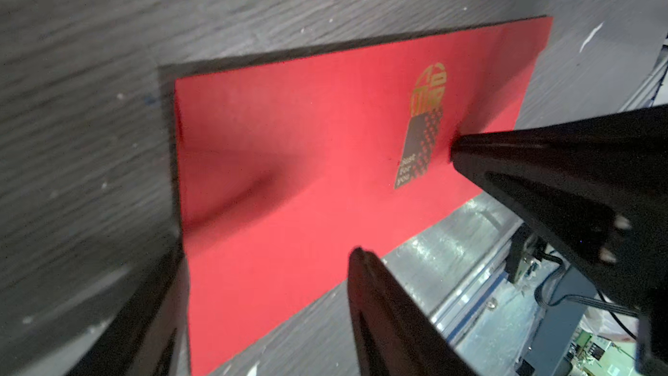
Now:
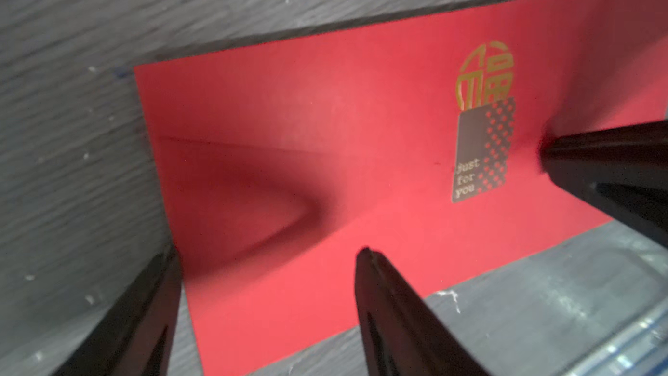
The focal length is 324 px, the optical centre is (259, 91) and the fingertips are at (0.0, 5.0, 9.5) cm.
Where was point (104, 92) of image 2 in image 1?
[130, 119]
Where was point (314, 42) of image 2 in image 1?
[320, 61]
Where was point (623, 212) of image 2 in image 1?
[497, 191]
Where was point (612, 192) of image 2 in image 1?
[493, 177]
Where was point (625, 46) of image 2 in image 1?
[506, 68]
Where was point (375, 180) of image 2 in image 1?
[347, 174]
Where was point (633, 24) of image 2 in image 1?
[512, 53]
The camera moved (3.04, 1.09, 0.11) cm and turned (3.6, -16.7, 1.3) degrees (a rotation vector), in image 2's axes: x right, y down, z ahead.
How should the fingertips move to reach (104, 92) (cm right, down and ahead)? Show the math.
Match in image 1: (130, 119)
Lens distortion: small
Without the rotation = (130, 119) rotated by (-3.6, 16.7, -1.3) degrees = (231, 139)
Disparity in x = 231 - 104 = 127 px
Pixels from centre = 231 - 259 = -28 px
Depth = (focal length * move right - pixels from centre * move ahead) / disparity = (324 * 3.04 - (-28) * 0.11) / 127 = (984.96 - (-3.08)) / 127 = 988.04 / 127 = 7.8 cm
Right of the camera = (x - centre x) * depth / focal length = (104 - 259) * 7.8 / 324 = -3.7 cm
Down from the camera = (y - centre y) * depth / focal length = (92 - 91) * 7.8 / 324 = 0.0 cm
Offset = (right, down, depth) - fingertips = (-3.7, 0.0, 7.8) - (0.0, 5.0, 9.5) = (-3.7, -5.0, -1.7) cm
If I closed now, would that point be between the fingertips? no
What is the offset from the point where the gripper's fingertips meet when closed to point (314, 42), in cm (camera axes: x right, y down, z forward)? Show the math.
Match in image 1: (320, 61)
Lens distortion: small
Without the rotation = (320, 61) rotated by (-3.6, 16.7, -1.3) degrees = (426, 77)
Disparity in x = 426 - 314 = 112 px
Pixels from centre = 426 - 259 = 167 px
Depth = (focal length * move right - pixels from centre * move ahead) / disparity = (324 * 3.04 - 167 * 0.11) / 112 = (984.96 - 18.37) / 112 = 966.59 / 112 = 8.6 cm
Right of the camera = (x - centre x) * depth / focal length = (314 - 259) * 8.6 / 324 = 1.5 cm
Down from the camera = (y - centre y) * depth / focal length = (42 - 91) * 8.6 / 324 = -1.3 cm
Offset = (right, down, depth) - fingertips = (1.5, -1.3, 8.6) - (0.0, 5.0, 9.5) = (1.5, -6.3, -0.9) cm
If I closed now, would that point be between the fingertips? no
